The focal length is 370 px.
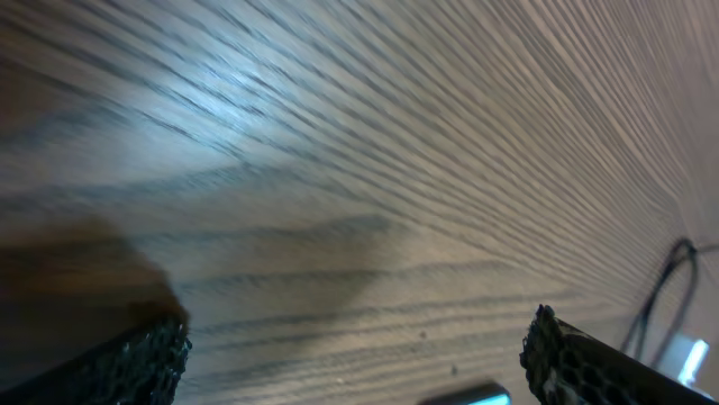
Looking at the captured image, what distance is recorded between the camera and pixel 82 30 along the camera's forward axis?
2.80 inches

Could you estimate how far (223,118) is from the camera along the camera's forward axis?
90 millimetres

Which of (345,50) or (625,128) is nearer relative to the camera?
(345,50)

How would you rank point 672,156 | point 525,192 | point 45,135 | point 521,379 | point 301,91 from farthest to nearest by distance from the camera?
point 672,156, point 521,379, point 525,192, point 301,91, point 45,135

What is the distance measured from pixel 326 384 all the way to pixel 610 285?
252 mm

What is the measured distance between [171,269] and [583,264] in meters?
0.24

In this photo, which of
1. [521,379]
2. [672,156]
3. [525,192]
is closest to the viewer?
[525,192]

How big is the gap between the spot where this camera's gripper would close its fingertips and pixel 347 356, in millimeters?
51

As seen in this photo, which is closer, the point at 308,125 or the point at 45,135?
the point at 45,135

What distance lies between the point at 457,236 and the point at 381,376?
68 millimetres

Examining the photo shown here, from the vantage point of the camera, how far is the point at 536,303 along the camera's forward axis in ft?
0.71

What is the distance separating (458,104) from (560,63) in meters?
0.06

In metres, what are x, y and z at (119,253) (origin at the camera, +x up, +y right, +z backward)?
(-0.012, -0.057, -0.086)

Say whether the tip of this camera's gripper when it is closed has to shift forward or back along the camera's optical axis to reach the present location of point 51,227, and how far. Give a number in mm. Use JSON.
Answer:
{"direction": "back", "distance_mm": 18}

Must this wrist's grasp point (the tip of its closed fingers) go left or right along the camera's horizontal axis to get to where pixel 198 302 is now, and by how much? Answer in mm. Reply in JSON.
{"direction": "left", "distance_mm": 44}

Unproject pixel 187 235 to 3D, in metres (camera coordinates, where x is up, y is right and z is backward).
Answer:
(-0.008, -0.045, -0.093)

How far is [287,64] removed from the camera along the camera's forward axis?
95 mm

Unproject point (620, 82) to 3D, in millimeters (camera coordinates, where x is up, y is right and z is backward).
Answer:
(66, 142, -197)

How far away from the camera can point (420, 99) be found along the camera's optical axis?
0.12m

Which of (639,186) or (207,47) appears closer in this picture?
(207,47)

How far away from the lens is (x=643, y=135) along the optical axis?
0.763 feet

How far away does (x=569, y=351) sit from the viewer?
80 mm

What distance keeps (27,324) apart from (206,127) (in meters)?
0.06

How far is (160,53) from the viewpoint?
3.11 inches

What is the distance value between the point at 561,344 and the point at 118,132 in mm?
110

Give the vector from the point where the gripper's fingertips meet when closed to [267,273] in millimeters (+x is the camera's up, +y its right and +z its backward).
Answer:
(13, -27, -15)

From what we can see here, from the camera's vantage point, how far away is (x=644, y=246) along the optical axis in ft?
0.98
